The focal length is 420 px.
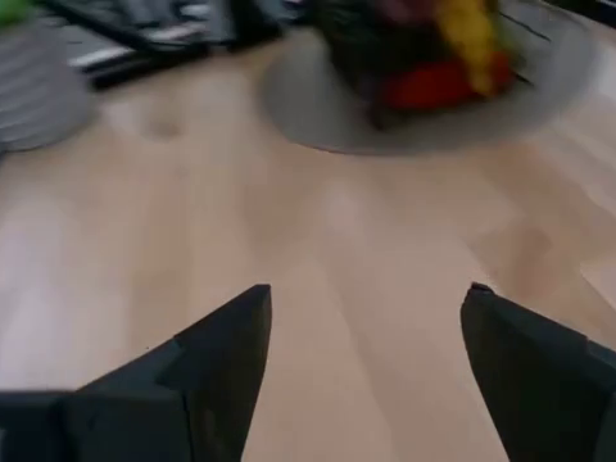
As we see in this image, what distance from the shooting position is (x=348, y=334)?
24.8cm

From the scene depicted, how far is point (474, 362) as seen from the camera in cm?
9.5

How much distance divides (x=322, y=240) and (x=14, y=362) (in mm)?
230

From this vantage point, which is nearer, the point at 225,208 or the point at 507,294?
the point at 507,294

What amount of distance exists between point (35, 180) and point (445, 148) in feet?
1.474

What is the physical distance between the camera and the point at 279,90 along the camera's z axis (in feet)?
1.654

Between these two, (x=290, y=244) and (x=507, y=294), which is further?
(x=290, y=244)

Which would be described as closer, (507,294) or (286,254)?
(507,294)

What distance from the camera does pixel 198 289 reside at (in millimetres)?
304

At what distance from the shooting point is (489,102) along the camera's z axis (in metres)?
0.383

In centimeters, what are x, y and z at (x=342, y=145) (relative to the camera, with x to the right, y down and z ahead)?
(3.2, -8.0, 38.7)

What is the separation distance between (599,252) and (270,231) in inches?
8.96

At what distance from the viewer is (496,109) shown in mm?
372

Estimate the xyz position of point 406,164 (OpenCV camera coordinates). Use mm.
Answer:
(84, -56, 348)

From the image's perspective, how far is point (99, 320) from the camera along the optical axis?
305 millimetres

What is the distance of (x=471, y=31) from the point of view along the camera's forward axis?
1.141ft

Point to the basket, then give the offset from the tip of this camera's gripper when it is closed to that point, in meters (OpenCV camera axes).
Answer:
[422, 51], offset (0.087, -0.180, 0.258)

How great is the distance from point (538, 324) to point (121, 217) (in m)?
0.383
